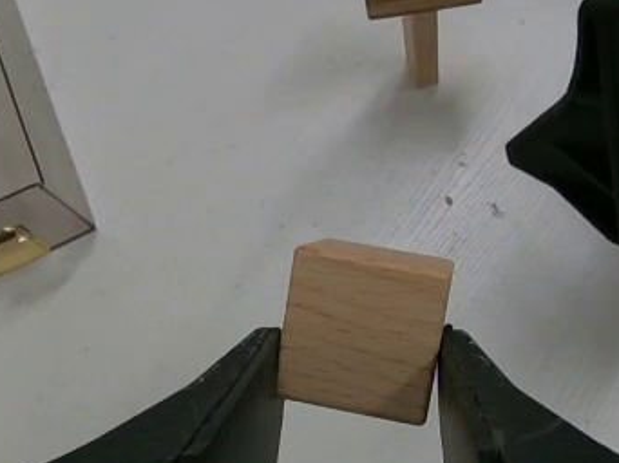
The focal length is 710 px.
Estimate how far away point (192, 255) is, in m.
0.417
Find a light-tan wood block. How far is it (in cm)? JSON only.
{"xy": [364, 330], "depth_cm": 13.3}
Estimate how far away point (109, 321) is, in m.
0.409
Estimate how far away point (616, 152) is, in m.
0.250
